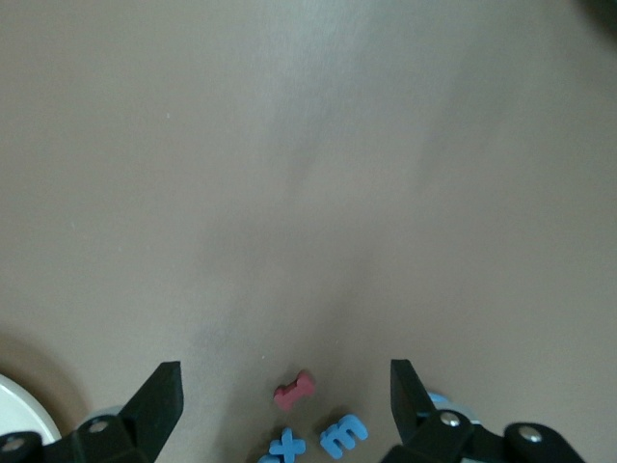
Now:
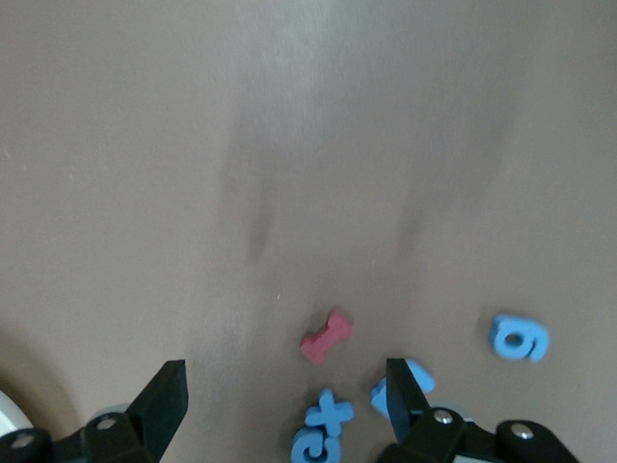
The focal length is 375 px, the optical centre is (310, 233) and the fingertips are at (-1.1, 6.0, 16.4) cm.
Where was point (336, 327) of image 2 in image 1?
[303, 385]
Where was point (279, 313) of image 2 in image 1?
[261, 369]
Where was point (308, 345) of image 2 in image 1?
[280, 396]
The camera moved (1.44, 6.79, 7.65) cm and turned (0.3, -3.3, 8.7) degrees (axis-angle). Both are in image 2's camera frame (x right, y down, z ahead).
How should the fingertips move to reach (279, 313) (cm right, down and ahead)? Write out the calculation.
In image 1: (261, 369)
Lens distortion: small
With the camera's turn undone = (261, 369) rotated by (-0.3, 3.3, -8.7) degrees = (304, 375)
Shift in y = 375 − 313 = 62 px
Pixels from centre = 375 − 233 = 142 px
Depth = (focal length × move down − pixels from centre × move ahead) ÷ shift = (375 × 6.79 − 142 × 7.65) ÷ 62 = (2546.25 − 1086.3) ÷ 62 = 1459.95 ÷ 62 = 23.5 cm
Right of the camera = (x − centre x) × depth ÷ focal length = (279 − 310) × 23.5 ÷ 375 = -1.9 cm
Down from the camera = (y − centre y) × depth ÷ focal length = (313 − 233) × 23.5 ÷ 375 = 5.0 cm
Offset = (right, down, depth) − fingertips = (-1.9, 5.0, 23.5) − (-1.1, 6.0, 16.4) = (-0.8, -1.0, 7.1) cm
Would the fingertips close on that exact spot? no
